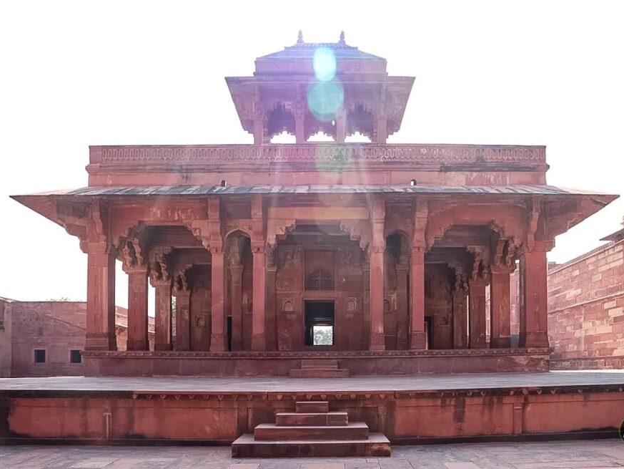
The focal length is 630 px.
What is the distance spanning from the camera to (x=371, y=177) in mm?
16397

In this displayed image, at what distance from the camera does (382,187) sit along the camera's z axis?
15.6m

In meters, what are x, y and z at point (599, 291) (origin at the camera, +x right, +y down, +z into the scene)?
(10.27, 2.04, 22.42)

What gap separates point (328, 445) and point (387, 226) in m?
7.95

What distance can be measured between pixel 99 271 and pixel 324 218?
5.68m

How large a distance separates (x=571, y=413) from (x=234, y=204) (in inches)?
362

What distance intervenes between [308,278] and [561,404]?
32.2 feet

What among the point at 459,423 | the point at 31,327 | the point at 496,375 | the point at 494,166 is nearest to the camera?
the point at 459,423

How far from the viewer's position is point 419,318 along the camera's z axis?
49.6 ft

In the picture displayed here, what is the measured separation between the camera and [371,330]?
1521 cm

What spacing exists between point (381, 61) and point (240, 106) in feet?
14.8

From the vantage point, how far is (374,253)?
15421 millimetres

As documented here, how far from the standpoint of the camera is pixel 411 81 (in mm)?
18561

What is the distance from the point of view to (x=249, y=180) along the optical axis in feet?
54.3

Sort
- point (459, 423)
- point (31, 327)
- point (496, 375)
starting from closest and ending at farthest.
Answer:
point (459, 423), point (496, 375), point (31, 327)

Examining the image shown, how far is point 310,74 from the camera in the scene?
18878 millimetres

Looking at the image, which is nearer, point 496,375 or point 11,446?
point 11,446

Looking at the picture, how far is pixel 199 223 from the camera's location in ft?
51.8

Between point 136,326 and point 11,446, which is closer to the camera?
point 11,446

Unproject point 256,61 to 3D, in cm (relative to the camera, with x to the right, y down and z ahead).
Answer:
(-166, -521, 1914)

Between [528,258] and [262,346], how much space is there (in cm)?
686

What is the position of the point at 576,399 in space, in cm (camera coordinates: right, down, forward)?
(406, 253, 963)
